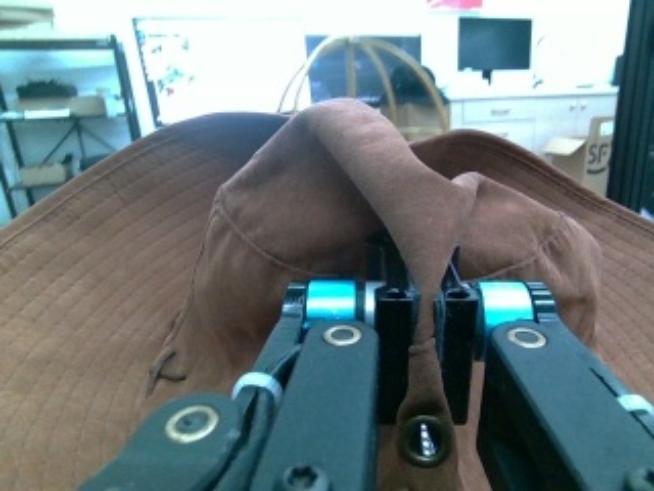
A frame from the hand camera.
- Give me the direct distance from point (x=203, y=82) to point (x=27, y=91). Use metres.
- From point (x=203, y=82) to point (x=27, y=91) it is 1.60 m.
- Any brown hat in view? (Y/N)
- Y
- the depth at point (x=199, y=37) (metres)?
- The distance from the camera to point (x=199, y=37) is 1.64 m.
